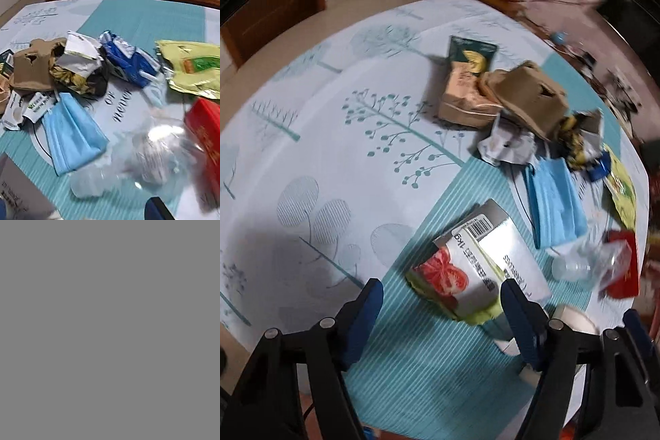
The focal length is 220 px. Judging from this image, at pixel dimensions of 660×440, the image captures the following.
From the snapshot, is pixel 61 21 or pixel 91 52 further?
pixel 61 21

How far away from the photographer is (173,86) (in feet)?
0.799

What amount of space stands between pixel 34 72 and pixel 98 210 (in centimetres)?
19.1

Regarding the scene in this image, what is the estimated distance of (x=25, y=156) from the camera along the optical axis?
23.4 cm

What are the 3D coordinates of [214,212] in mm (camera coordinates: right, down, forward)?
(102, 90, 170)

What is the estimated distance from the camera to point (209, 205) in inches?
6.90

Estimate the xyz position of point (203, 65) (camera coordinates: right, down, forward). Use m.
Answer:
(0.123, -0.060, 0.261)

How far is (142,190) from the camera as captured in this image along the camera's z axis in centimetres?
19.2

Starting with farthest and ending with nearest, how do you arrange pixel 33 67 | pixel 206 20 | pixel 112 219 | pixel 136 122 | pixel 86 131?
pixel 206 20 → pixel 33 67 → pixel 136 122 → pixel 86 131 → pixel 112 219

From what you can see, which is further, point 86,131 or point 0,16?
point 0,16

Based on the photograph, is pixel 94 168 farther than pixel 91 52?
No

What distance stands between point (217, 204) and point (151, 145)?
0.090 metres

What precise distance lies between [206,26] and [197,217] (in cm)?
32.4

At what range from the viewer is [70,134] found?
22.6 centimetres

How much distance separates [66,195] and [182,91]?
0.555ft

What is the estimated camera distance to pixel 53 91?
27.9cm

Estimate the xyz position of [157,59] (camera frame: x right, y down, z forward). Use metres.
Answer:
(0.069, -0.074, 0.305)

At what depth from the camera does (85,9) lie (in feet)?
1.450

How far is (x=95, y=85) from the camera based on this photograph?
25.1cm

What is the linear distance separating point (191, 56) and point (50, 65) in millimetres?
188

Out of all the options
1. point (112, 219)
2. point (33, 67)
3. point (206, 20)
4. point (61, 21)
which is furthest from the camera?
point (61, 21)

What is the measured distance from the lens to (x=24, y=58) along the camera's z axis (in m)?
0.268

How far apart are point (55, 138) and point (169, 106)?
13.7 cm
